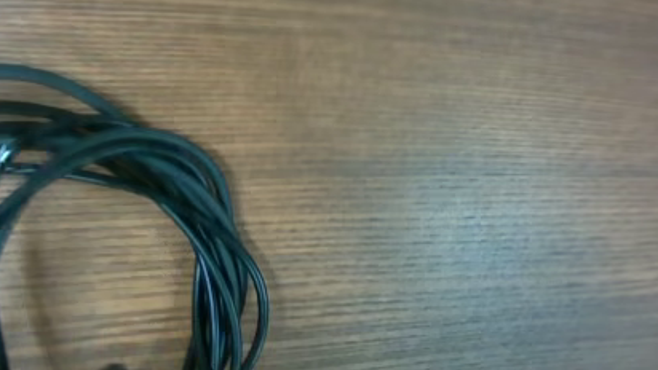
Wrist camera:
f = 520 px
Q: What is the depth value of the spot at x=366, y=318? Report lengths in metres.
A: 0.189 metres.
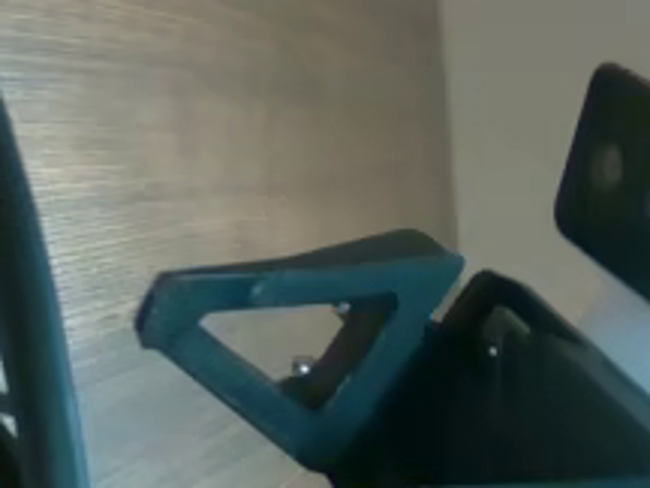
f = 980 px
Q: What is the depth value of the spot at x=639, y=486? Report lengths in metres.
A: 0.183 metres.
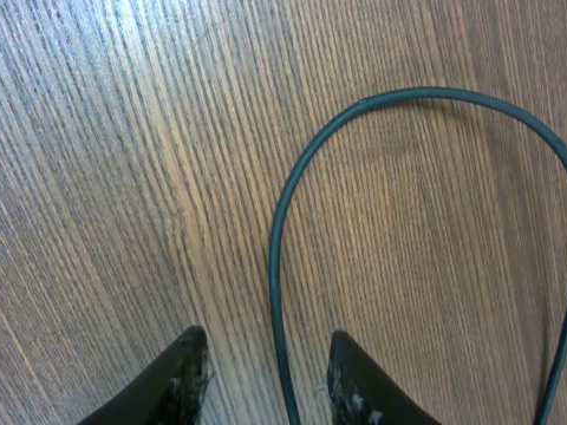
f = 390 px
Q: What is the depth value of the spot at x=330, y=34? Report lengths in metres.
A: 0.137 metres.
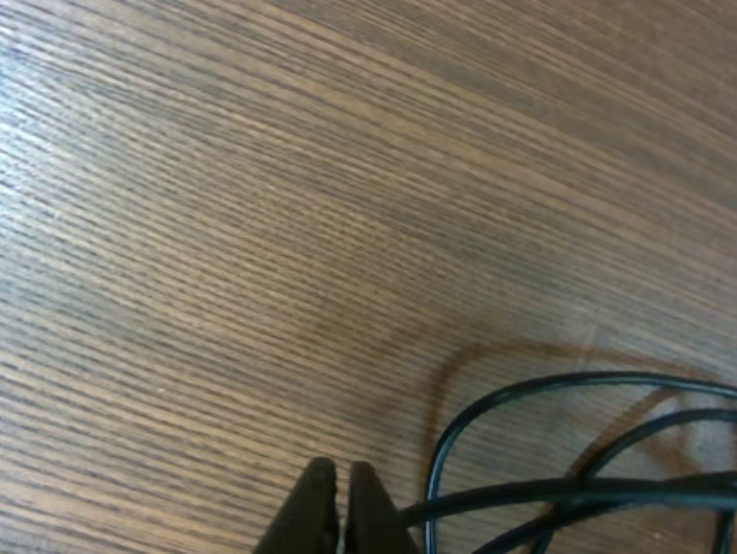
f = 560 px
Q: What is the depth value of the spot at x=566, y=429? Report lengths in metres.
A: 0.162 metres.
